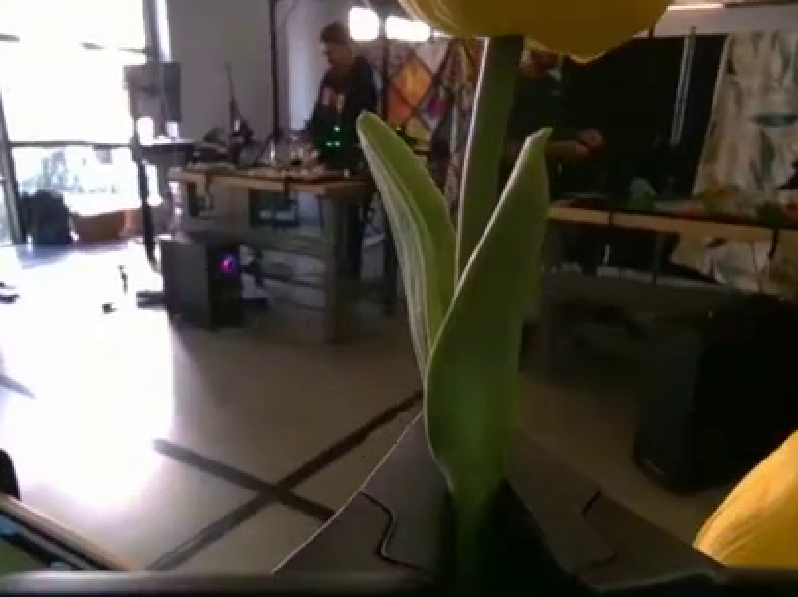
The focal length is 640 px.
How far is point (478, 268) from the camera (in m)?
0.09
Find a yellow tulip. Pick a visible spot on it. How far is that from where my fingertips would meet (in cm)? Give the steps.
Where the fingertips would meet: at (470, 442), depth ≈ 10.9 cm
Yellow tulip: at (580, 20), depth ≈ 10.1 cm
Forward = object depth − fingertip depth = 10.1 − 10.9 = -0.8 cm
Right of the fingertips ≈ 1.7 cm
Down from the fingertips ≈ -6.9 cm
Total distance = √(forward² + right² + down²) = √((-0.8)² + 1.7² + (-6.9)²) = 7.2 cm
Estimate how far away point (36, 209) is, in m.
4.47
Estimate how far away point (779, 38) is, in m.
3.95
